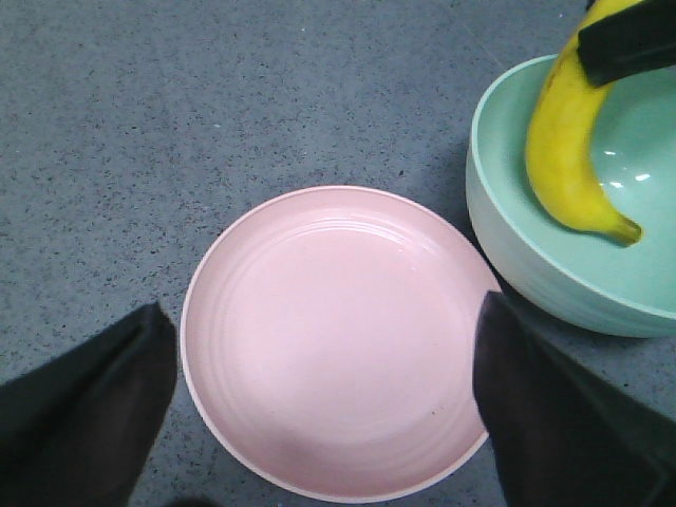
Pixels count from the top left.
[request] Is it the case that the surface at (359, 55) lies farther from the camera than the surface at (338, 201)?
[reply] Yes.
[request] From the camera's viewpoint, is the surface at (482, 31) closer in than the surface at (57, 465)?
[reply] No.
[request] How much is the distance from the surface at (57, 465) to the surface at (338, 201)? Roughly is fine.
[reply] About 295 millimeters.
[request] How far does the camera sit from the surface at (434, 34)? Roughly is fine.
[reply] About 510 millimeters.
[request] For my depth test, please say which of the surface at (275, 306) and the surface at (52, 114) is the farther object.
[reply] The surface at (52, 114).
